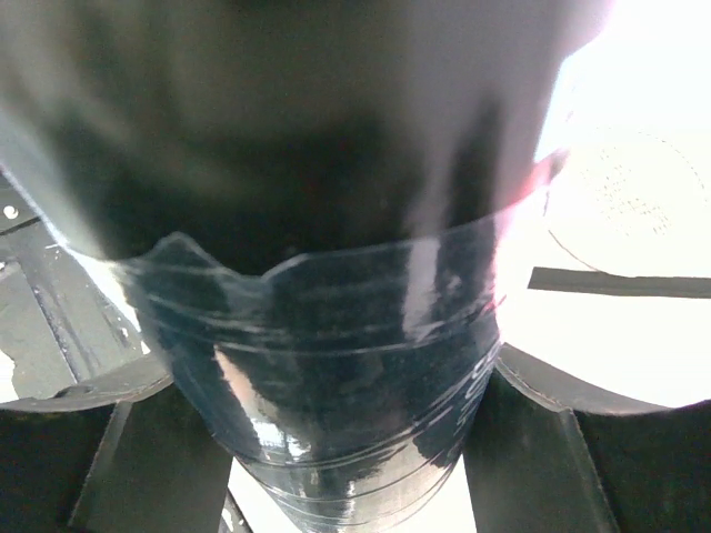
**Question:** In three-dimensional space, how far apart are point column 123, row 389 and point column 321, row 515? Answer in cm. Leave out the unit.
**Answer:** 5.9

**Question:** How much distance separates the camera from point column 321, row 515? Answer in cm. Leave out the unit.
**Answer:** 10.7

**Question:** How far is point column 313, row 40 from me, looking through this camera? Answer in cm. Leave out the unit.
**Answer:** 3.9

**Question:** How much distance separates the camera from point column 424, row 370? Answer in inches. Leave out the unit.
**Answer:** 2.8

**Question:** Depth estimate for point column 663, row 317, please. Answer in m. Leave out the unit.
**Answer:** 0.446

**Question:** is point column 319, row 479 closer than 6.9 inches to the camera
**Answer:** yes

